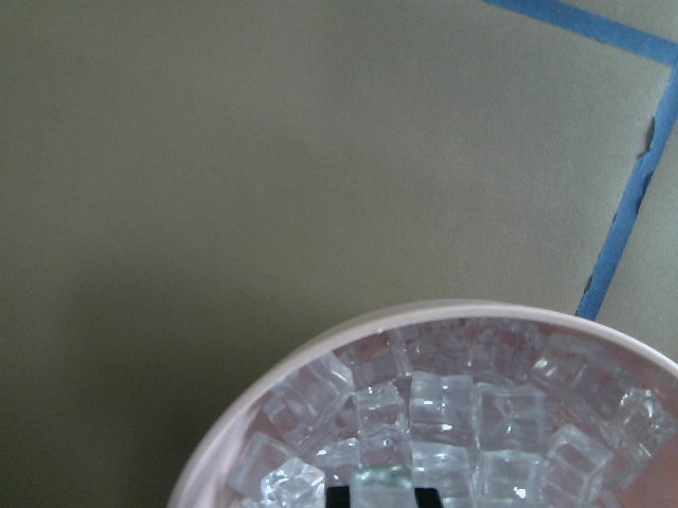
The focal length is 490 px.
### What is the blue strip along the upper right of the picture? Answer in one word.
Tape

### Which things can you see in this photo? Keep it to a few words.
Pink bowl, clear cubes, blue tape, gripper tips, tan surface

### Please determine how far apart the ice at (445,407) and the spot at (238,58) are. Tell me briefly.
About 176 millimetres apart.

### Answer this for the image: the spot at (441,183) closer to the camera than the ice at (445,407)?
nope

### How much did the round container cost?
The photo can't show what it cost.

